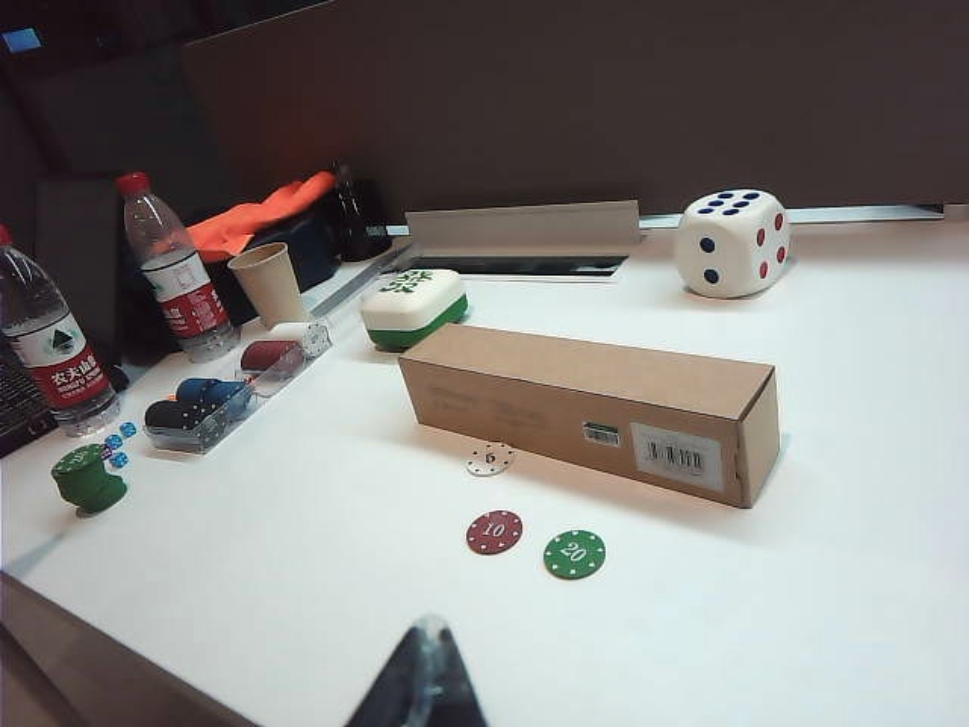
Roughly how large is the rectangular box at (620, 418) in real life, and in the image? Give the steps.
True size ≈ 29.2 cm
Endpoints: (408, 391), (780, 439)
Size in the image = √((780 - 408)² + (439 - 391)²) = 375 px
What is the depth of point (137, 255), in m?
0.789
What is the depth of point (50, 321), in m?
0.700
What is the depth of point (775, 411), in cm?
44.5
